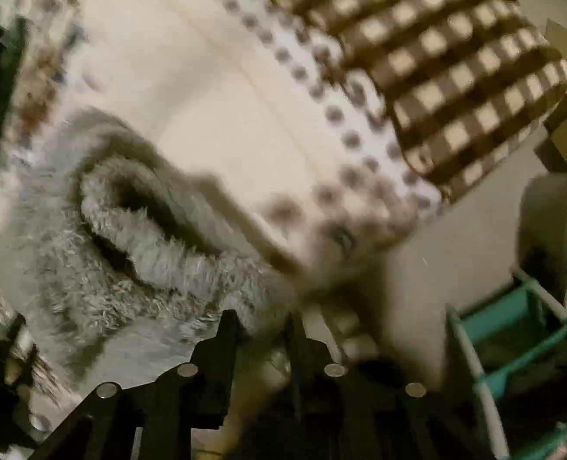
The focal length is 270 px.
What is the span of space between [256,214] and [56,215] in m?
0.150

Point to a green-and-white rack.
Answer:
[524,346]

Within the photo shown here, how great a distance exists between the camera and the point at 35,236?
136 mm

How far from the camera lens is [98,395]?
54 mm

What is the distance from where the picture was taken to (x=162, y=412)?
2.08 inches

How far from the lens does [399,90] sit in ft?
0.496

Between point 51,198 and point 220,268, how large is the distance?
0.447 ft

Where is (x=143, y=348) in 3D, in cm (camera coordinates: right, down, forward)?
(-9.2, 7.7, 14.5)

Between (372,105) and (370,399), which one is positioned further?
(372,105)

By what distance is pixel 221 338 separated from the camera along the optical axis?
98 millimetres

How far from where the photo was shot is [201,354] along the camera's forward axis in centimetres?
8.8

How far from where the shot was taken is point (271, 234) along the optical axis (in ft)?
0.651

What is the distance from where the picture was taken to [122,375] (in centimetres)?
15.0

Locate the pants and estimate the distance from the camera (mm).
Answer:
[110,259], 143 mm

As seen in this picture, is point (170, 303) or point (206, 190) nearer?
point (170, 303)

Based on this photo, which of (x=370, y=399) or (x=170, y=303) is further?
(x=170, y=303)

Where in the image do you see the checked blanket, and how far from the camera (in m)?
(437, 64), 0.136 m

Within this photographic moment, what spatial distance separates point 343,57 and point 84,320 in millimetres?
259

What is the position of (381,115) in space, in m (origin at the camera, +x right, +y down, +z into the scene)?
(0.067, -0.078, 0.160)

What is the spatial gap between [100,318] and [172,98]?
0.173m
